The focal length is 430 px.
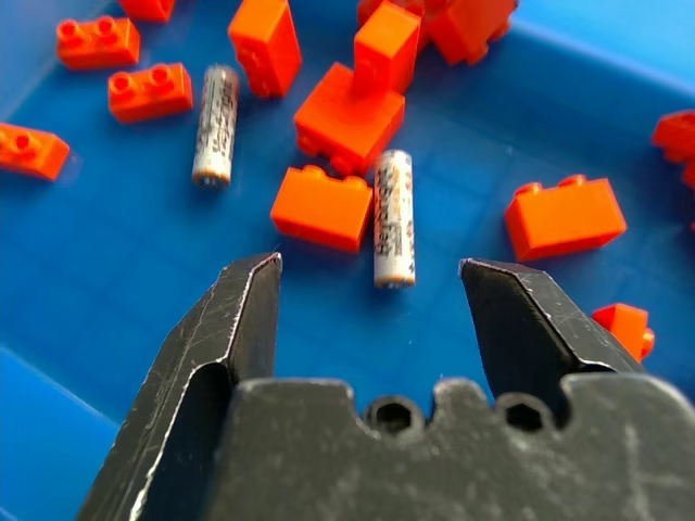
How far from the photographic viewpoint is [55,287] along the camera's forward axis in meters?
0.156

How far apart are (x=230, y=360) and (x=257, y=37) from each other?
0.122 meters

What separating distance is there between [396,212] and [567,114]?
0.082 meters

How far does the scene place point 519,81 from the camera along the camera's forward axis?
0.167m

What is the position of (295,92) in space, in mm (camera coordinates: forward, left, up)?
(173, 19, 68)

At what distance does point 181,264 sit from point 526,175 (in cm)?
13.1

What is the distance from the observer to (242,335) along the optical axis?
0.227ft

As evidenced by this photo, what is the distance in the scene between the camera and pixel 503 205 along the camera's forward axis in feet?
0.506

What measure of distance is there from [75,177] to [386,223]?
0.126 m

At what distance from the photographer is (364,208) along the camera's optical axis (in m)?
0.141

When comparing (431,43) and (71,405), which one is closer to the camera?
(71,405)

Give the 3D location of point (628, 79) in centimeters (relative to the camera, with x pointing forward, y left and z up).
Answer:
(16.4, -11.1, 7.0)

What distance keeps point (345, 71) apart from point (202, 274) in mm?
91

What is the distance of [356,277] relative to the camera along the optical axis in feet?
0.494

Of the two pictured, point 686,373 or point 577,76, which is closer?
point 686,373

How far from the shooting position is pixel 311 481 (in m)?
0.048

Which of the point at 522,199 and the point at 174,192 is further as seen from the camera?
the point at 174,192

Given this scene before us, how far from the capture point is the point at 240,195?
0.162 metres

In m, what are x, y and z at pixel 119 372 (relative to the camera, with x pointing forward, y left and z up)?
(0.144, 0.076, -0.039)

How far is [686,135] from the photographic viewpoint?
0.145 meters

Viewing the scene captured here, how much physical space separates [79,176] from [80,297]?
0.166 feet
